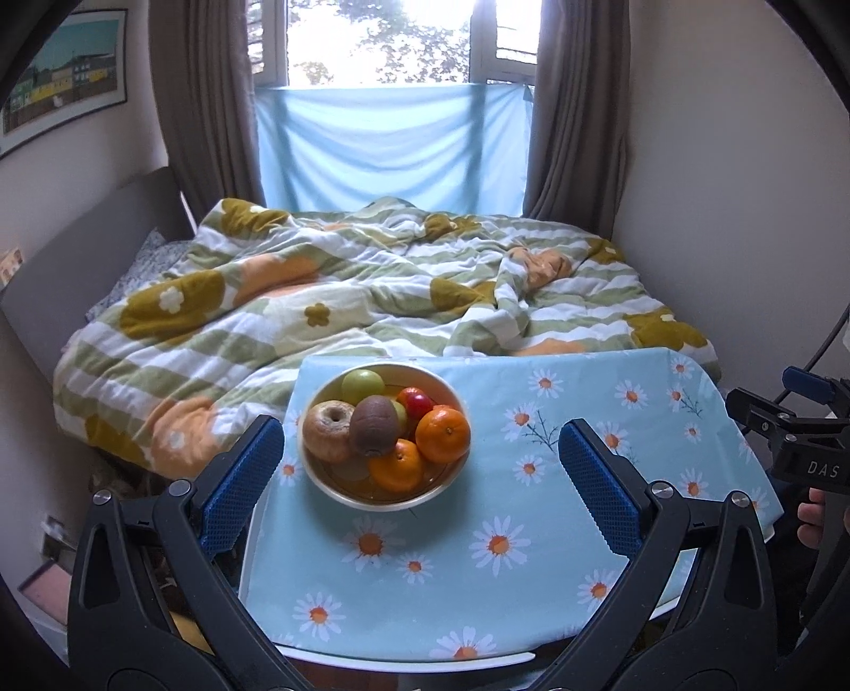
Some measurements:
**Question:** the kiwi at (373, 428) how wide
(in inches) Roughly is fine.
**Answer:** 2 inches

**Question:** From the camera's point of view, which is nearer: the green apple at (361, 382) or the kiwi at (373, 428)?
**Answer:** the kiwi

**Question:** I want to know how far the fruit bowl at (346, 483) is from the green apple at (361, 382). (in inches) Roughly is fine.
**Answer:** 5 inches

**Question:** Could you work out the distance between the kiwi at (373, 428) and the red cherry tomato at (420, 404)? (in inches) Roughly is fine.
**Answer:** 3 inches

